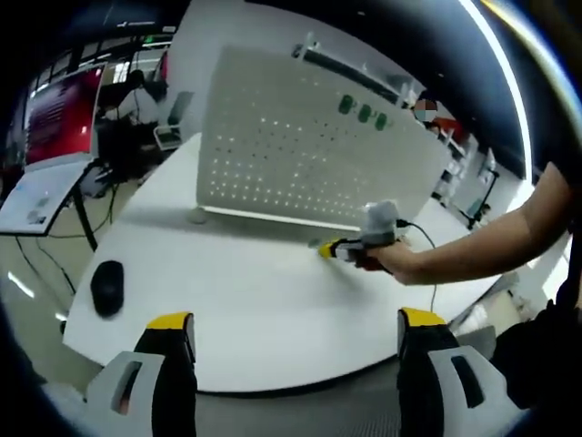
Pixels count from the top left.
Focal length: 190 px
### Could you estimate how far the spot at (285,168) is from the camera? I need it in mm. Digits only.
414

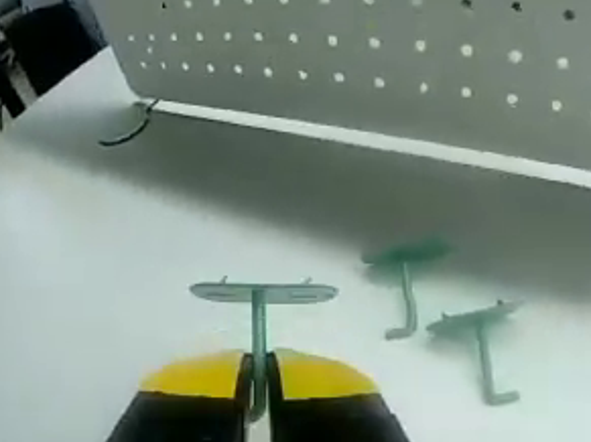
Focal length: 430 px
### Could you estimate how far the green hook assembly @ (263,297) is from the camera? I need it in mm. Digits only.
142

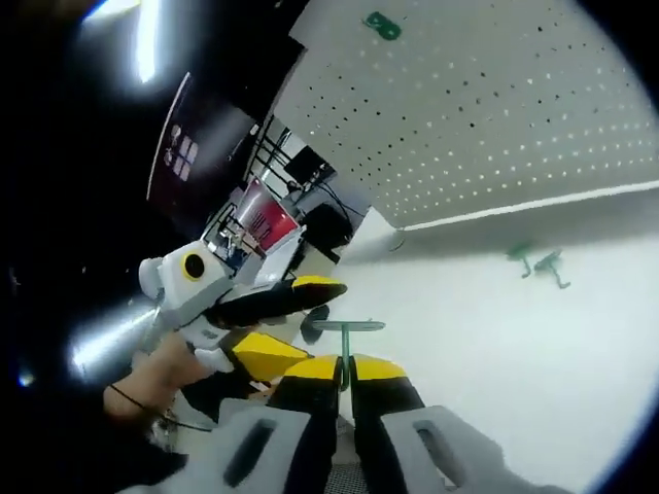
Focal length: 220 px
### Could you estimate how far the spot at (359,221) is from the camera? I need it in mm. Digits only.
2670

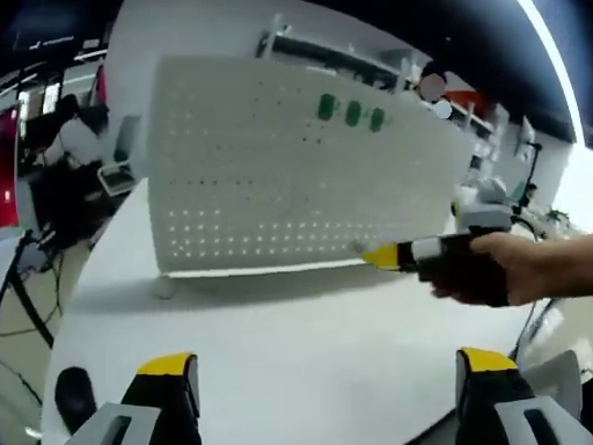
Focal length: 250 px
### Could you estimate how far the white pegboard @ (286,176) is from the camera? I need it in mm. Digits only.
403

